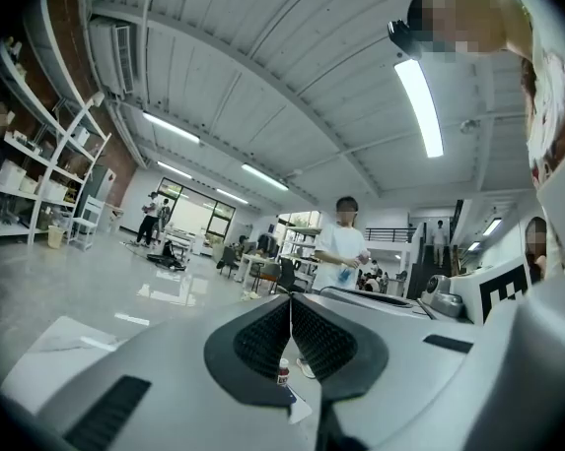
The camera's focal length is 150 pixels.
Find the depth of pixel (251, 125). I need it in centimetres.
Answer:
226.3 centimetres
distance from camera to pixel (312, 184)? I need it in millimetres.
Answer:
3740 millimetres
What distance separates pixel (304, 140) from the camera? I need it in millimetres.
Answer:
2333 millimetres
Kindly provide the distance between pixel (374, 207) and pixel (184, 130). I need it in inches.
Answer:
166.3 inches
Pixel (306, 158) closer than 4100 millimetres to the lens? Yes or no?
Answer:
yes
